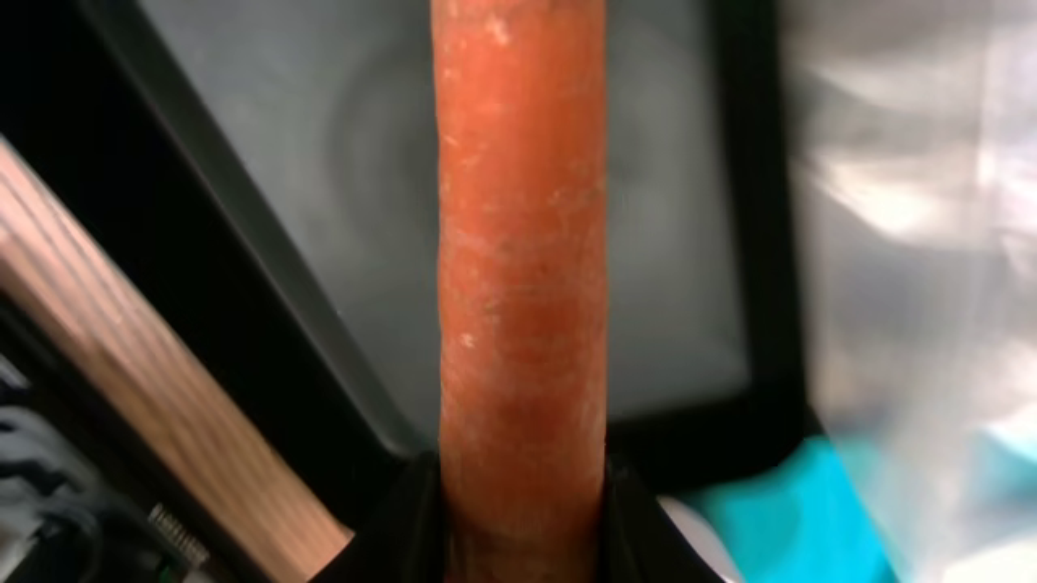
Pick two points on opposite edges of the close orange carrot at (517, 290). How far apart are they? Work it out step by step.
Physical size ~ 2.4 cm
Edge pixels: (439, 291), (606, 290)
Size in the image = sqrt((606 - 439)**2 + (291 - 290)**2) = 167 px
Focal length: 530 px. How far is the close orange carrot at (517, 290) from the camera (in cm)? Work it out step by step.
Depth = focal length * physical size / size in the image = 530 * 2.4 / 167 = 7.6 cm
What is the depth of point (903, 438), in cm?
23.6
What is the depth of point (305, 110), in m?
0.169
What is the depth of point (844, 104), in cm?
16.1
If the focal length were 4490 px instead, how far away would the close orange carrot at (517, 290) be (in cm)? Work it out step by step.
Depth = focal length * physical size / size in the image = 4490 * 2.4 / 167 = 64.5 cm
